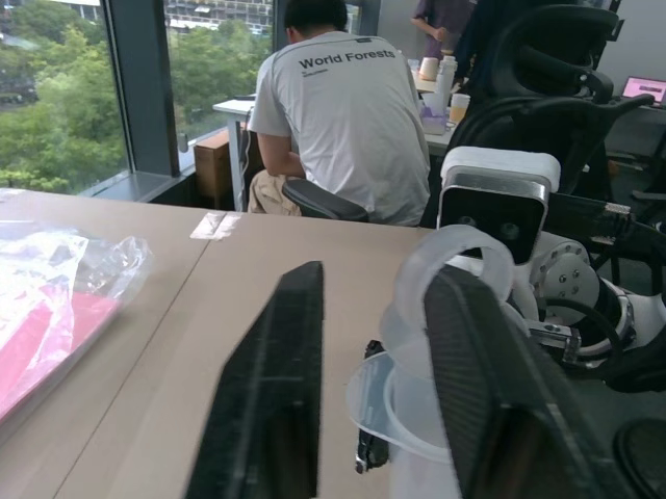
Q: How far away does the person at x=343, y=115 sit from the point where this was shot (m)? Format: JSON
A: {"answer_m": 0.979}
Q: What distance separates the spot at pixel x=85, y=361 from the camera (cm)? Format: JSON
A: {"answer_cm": 37.4}
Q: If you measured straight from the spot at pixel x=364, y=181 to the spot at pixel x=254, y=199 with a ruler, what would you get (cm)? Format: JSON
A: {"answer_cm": 35.9}
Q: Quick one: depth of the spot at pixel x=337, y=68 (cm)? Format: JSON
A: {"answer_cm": 98.7}
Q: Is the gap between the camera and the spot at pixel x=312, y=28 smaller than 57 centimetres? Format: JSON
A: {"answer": false}
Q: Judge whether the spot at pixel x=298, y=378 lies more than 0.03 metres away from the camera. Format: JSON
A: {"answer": true}
